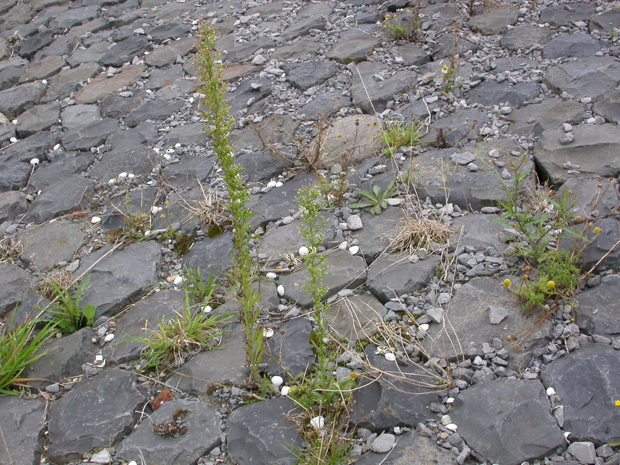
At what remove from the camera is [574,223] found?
2652 mm

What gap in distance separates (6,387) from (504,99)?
10.6 ft

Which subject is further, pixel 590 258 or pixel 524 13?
pixel 524 13

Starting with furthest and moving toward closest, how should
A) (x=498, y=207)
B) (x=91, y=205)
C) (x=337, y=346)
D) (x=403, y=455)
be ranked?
(x=91, y=205) → (x=498, y=207) → (x=337, y=346) → (x=403, y=455)

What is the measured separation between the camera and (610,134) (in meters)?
3.15

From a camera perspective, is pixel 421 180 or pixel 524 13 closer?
pixel 421 180

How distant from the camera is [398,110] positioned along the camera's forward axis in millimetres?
3801

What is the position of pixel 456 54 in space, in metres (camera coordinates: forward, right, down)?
(4.17, 1.08, -1.31)

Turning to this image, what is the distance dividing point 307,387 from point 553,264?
3.93ft

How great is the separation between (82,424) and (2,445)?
0.32 metres

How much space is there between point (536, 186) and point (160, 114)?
110 inches

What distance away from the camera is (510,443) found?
202 centimetres

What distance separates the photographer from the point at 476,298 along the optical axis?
2564mm

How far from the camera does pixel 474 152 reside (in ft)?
10.9

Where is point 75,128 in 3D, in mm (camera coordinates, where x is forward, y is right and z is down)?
(4383, -1807, -807)

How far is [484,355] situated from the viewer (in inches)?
92.0

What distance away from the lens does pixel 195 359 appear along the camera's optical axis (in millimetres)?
2590

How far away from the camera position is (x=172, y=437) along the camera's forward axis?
7.41ft

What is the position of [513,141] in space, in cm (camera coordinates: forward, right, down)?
(330, 118, -53)

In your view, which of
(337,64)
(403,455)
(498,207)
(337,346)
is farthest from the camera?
(337,64)

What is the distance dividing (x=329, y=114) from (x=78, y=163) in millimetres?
1797

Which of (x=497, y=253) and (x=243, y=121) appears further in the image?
(x=243, y=121)

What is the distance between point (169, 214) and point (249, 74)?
1.70m
